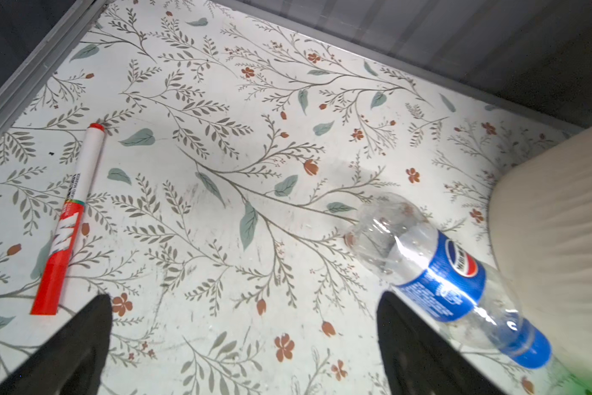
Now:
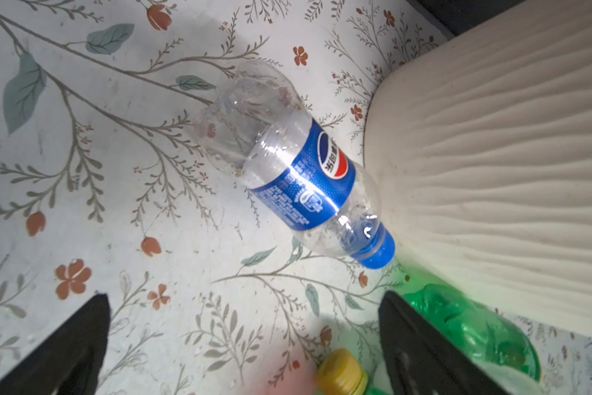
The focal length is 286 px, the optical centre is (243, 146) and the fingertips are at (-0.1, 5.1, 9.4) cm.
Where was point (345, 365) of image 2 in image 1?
out of view
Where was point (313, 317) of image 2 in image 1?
out of view
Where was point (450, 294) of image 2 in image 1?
out of view
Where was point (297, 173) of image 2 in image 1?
[434, 273]
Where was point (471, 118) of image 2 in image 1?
out of view
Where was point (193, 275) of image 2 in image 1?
[361, 356]
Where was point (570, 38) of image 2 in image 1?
out of view
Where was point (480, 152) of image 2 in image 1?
out of view
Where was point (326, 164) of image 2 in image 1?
[457, 265]
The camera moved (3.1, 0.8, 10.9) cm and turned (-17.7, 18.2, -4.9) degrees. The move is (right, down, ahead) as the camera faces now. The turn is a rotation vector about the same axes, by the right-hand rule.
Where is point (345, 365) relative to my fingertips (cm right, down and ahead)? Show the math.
Same point in image 1: out of view, so can't triangulate
Estimated depth ≈ 18.4 cm
Right of the camera ≈ 6.6 cm
Down from the camera ≈ 13.2 cm
Offset = (right, down, depth) - fingertips = (6.6, 13.2, 18.4) - (-0.1, 5.1, 9.4) = (6.7, 8.1, 9.0) cm
Between the fingers? no
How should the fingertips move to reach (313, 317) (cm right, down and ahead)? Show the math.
Same point in image 1: out of view, so can't triangulate
Estimated depth ≈ 20.7 cm
Right of the camera ≈ 5.1 cm
Down from the camera ≈ 11.6 cm
Offset = (right, down, depth) - fingertips = (5.1, 11.6, 20.7) - (-0.1, 5.1, 9.4) = (5.2, 6.5, 11.3) cm
Between the fingers? no
